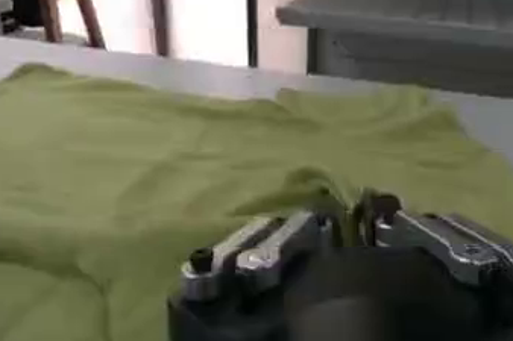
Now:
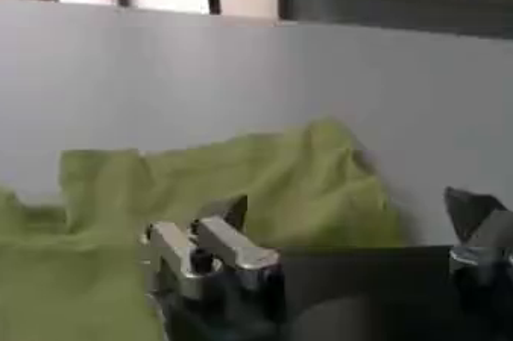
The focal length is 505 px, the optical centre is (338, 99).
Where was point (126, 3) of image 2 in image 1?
[166, 59]
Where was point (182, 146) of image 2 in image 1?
[250, 162]
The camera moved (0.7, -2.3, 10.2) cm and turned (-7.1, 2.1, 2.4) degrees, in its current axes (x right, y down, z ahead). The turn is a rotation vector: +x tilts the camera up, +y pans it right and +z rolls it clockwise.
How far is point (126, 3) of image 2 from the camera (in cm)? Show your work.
Match in image 1: (166, 59)
Lens distortion: small
Corrected for the turn = (166, 59) rotated by (7.1, -2.1, -2.4) degrees = (139, 2)
Shift in x = 139 - 126 = 13 px
Pixels from centre = 139 - 338 = -199 px
Depth = (focal length * move right - pixels from centre * move ahead) / shift = (505 * 0.7 - (-199) * 10.2) / 13 = (353.5 - (-2029.8)) / 13 = 2383.3 / 13 = 183.3 cm
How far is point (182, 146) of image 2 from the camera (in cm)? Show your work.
Match in image 1: (250, 162)
Lens distortion: small
Corrected for the turn = (250, 162) rotated by (7.1, -2.1, -2.4) degrees = (233, 103)
Shift in x = 233 - 182 = 51 px
Pixels from centre = 233 - 338 = -105 px
Depth = (focal length * move right - pixels from centre * move ahead) / shift = (505 * 0.7 - (-105) * 10.2) / 51 = (353.5 - (-1071)) / 51 = 1424.5 / 51 = 27.9 cm
